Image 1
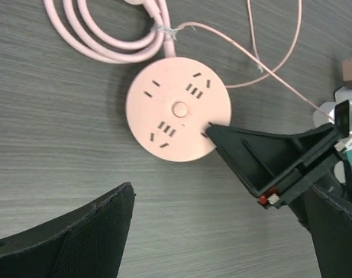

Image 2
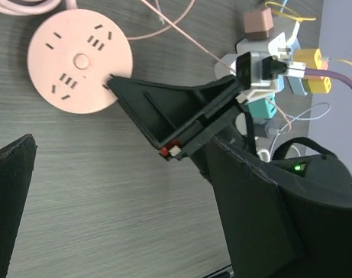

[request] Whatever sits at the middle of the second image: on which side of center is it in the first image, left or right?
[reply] right
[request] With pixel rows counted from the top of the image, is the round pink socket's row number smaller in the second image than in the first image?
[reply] yes
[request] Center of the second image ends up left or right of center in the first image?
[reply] right
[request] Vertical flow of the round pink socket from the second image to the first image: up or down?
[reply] down
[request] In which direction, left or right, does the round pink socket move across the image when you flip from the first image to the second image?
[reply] left
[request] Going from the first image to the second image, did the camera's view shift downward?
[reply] yes
